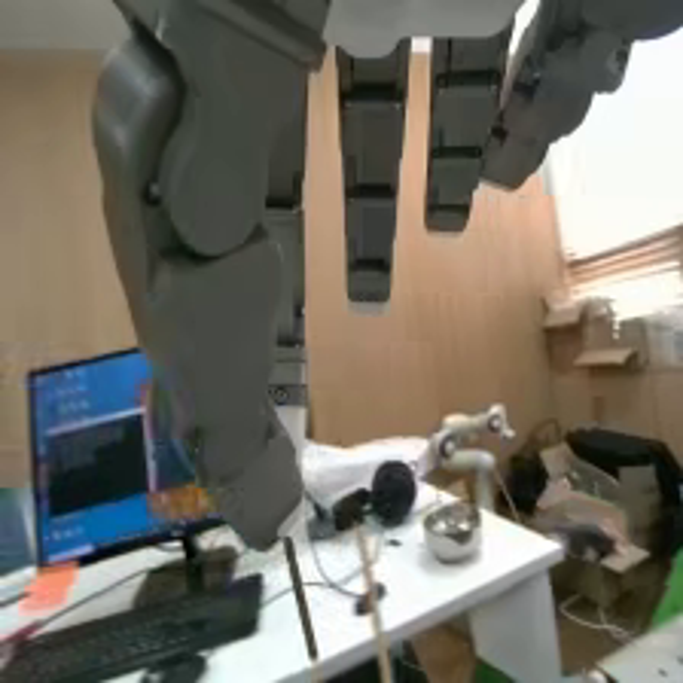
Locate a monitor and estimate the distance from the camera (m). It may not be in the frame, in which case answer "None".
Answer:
(99, 458), 0.89 m
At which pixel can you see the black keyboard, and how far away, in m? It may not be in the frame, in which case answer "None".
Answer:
(129, 632), 0.73 m
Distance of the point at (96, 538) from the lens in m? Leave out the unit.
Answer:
0.86
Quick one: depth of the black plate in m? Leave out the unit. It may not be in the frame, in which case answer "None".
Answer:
None
